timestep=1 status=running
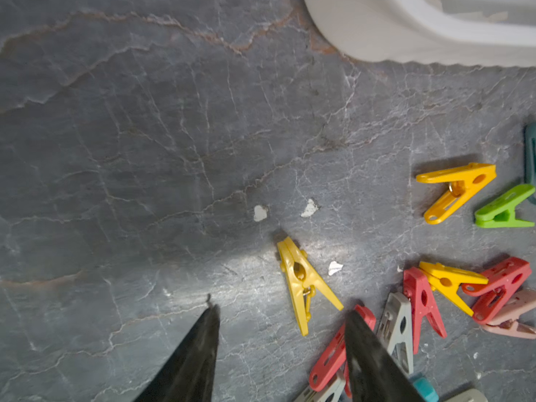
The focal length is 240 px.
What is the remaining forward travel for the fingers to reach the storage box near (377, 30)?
1.8 inches forward.

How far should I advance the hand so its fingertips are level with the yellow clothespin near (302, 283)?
Roughly 1.4 inches ahead of the tips.

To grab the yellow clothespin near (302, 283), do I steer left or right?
right

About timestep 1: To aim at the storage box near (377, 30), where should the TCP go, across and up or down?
Move the gripper 1.5 inches right and 3.7 inches up.

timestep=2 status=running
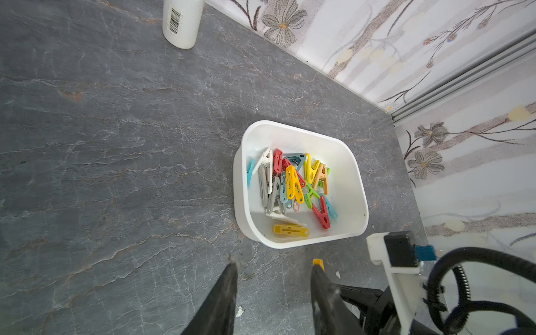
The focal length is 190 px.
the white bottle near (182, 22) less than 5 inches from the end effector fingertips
No.

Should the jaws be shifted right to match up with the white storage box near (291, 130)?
Yes.

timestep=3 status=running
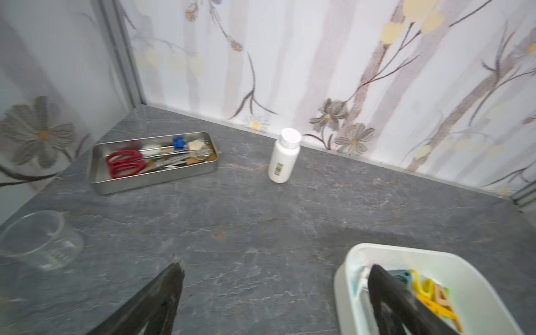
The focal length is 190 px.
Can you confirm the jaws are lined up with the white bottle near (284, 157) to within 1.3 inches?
No.

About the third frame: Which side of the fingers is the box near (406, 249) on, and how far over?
About 8.3 inches right.

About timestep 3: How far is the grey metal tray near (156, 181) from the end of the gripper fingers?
Distance is 12.6 inches.

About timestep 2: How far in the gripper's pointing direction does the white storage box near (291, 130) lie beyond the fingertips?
Something like 8.9 inches.

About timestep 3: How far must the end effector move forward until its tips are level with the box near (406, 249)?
5.7 inches more.

